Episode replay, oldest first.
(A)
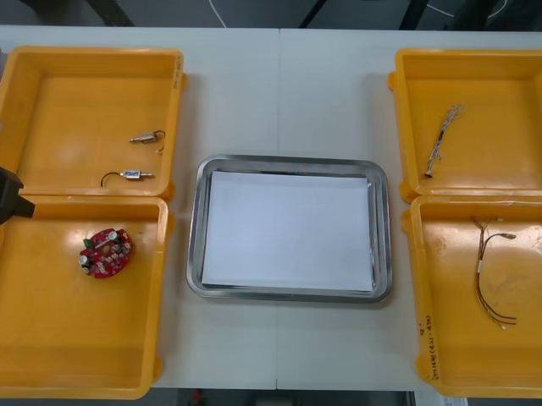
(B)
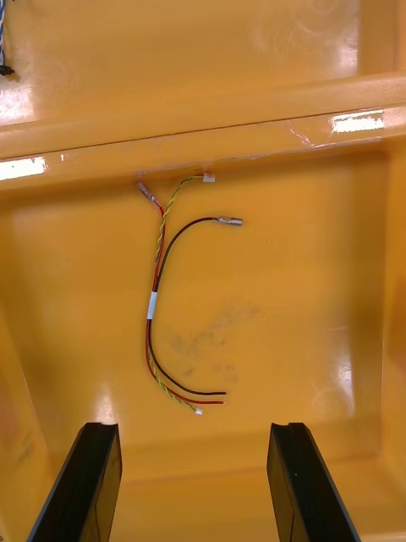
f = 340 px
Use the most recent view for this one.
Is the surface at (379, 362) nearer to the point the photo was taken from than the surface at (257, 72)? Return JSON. {"value": false}
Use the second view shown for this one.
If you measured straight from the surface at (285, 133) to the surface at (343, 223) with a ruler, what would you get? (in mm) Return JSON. {"value_mm": 109}
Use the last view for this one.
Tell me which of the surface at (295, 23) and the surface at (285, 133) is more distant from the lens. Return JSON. {"value": "surface at (295, 23)"}
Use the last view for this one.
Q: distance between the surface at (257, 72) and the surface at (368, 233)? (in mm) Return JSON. {"value_mm": 141}
